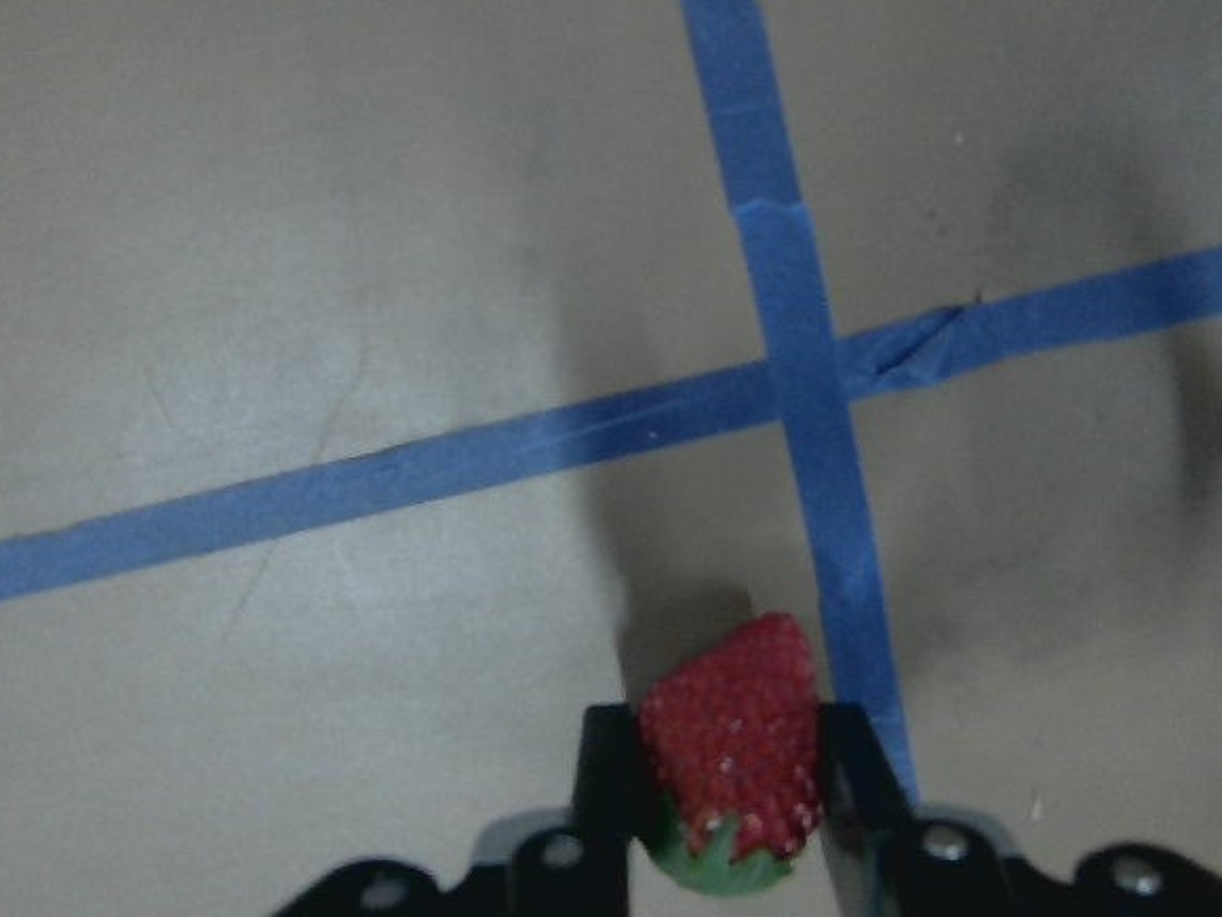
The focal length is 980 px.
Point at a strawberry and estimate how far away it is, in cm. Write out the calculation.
Location: (727, 726)
Opposite edges: (650, 762), (816, 747)
Size in the image = sqrt((816 - 650)^2 + (762 - 747)^2) = 167 px
Real size: about 2.4 cm
Distance = focal length * real size / size in the image = 980 * 2.4 / 167 = 14.1 cm
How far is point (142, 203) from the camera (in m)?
0.137
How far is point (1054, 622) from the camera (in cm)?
15.7
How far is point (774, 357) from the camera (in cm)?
14.3
